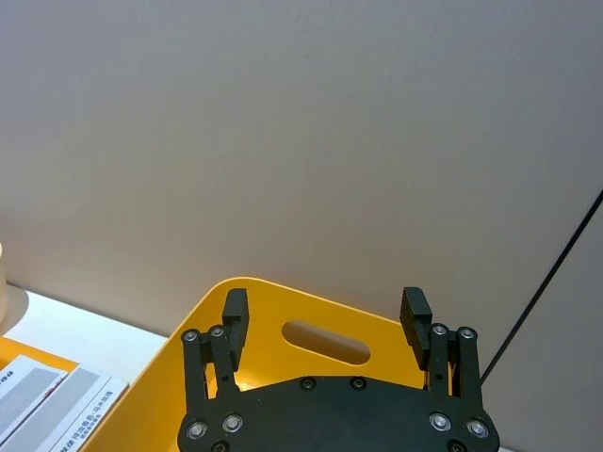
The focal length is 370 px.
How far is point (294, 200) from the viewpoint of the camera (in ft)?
0.944

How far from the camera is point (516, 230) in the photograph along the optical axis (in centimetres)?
25.8

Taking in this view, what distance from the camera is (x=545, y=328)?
28.8 centimetres

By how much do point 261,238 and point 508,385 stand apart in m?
0.252

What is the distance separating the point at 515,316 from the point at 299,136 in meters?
0.220

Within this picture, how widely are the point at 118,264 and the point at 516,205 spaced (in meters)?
0.351

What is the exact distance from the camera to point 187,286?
0.355 m

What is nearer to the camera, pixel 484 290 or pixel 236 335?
pixel 236 335

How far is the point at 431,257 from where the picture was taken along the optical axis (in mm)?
283

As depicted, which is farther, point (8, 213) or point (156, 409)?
point (8, 213)

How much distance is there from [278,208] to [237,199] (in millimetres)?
34

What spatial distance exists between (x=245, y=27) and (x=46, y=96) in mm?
179

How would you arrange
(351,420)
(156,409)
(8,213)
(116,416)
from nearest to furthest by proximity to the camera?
(351,420) → (116,416) → (156,409) → (8,213)

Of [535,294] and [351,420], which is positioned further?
[535,294]

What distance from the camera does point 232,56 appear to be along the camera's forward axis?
24.9 centimetres

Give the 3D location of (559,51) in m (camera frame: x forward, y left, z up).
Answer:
(0.207, -0.144, 0.099)

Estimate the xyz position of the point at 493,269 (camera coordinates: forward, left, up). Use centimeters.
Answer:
(27.6, -14.3, -3.3)

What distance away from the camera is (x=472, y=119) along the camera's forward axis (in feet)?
0.764

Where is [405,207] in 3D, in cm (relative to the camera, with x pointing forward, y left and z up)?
(27.0, -7.5, 1.3)

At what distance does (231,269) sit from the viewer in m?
0.334

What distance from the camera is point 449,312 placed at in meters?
0.302

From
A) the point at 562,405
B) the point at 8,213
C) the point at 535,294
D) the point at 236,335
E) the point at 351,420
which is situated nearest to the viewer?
the point at 351,420

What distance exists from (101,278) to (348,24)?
1.089 feet
